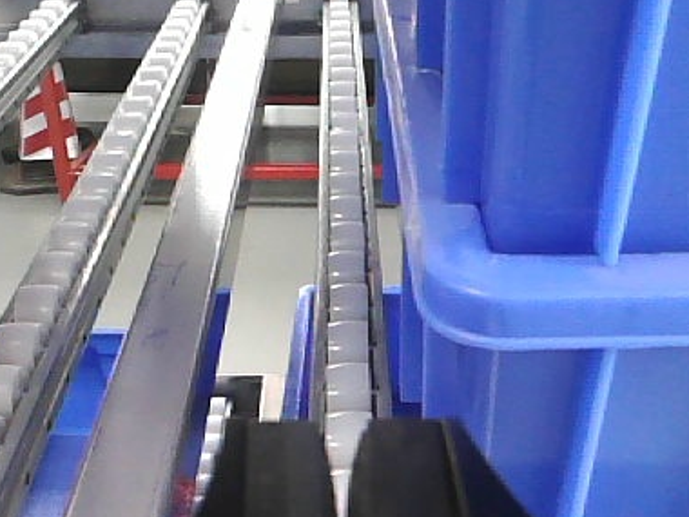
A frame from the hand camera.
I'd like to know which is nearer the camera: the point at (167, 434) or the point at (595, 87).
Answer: The point at (595, 87) sits closer.
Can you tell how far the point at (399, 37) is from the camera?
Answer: Maybe 44.0 cm.
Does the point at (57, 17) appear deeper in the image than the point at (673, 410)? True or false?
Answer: true
